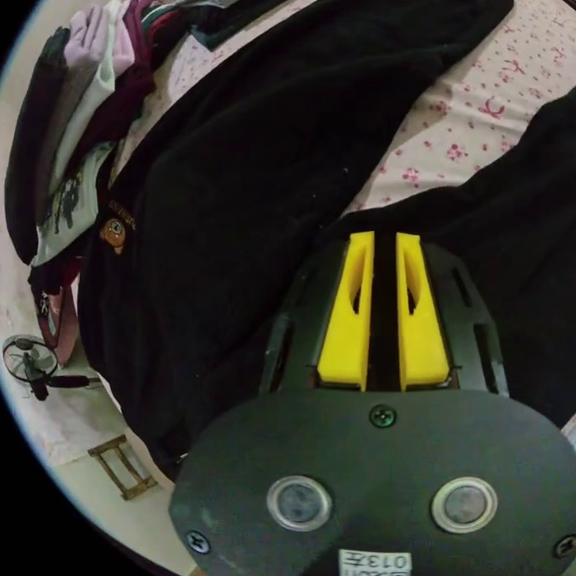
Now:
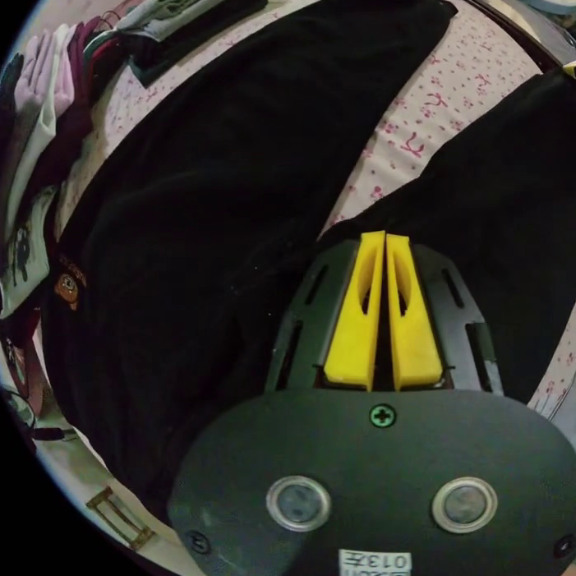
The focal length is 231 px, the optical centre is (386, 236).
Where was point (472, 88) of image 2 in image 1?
[548, 59]
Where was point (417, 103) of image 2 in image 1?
[494, 67]
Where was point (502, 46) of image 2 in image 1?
[573, 24]
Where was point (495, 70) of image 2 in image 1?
[569, 45]
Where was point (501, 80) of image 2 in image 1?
out of view
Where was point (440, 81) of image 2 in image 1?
[516, 49]
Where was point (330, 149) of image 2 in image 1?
[407, 102]
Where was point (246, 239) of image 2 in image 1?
[314, 182]
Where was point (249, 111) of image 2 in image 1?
[322, 63]
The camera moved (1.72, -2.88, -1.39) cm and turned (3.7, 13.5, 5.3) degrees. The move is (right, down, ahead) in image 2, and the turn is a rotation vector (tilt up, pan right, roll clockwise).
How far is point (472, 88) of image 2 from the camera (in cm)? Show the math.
Match in image 1: (548, 59)
Lens distortion: too large to triangulate
Depth ~ 30.4 cm
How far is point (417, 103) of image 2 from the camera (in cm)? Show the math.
Match in image 1: (494, 67)
Lens distortion: too large to triangulate
Depth ~ 27.6 cm
